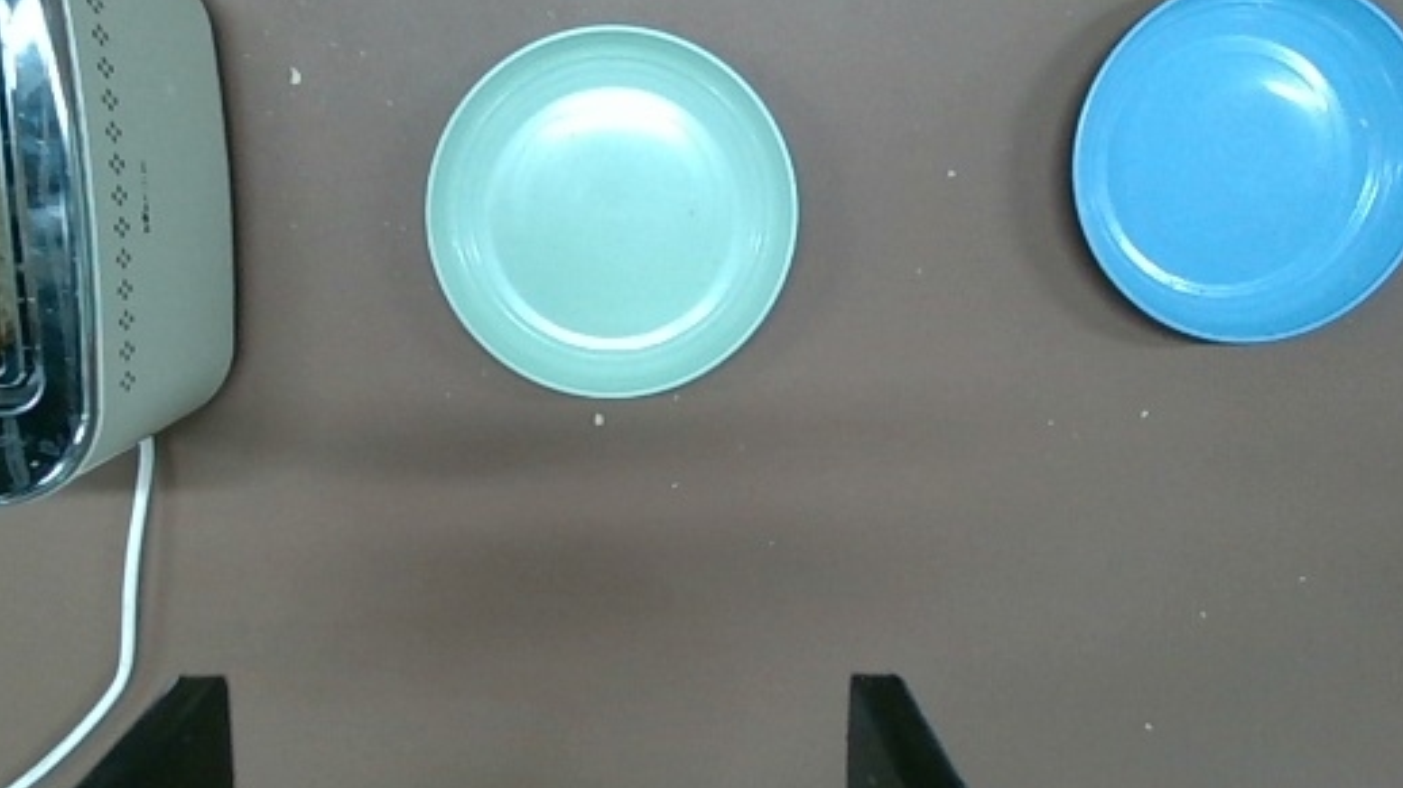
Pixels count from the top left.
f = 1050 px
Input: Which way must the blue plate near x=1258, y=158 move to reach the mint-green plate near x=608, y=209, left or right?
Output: Left.
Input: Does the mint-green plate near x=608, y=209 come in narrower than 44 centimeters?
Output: Yes.
